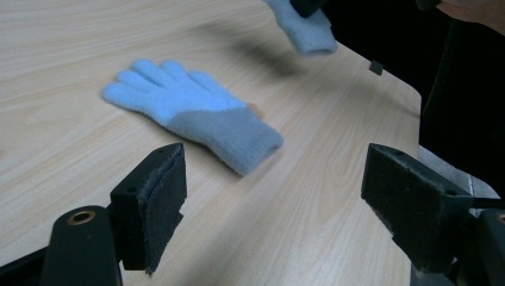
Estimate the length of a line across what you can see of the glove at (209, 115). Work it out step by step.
Physical size: about 13.3 cm
Edges: (125, 70), (274, 151)
Apparent size = sqrt((274 - 125)^2 + (151 - 70)^2) = 170 px
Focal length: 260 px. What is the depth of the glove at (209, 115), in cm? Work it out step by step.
Depth = focal length * physical size / apparent size = 260 * 13.3 / 170 = 20.3 cm
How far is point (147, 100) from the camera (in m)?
0.18
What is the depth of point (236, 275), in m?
0.14
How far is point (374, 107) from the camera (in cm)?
32.6
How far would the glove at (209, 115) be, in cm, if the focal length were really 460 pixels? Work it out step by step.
Depth = focal length * physical size / apparent size = 460 * 13.3 / 170 = 36.0 cm
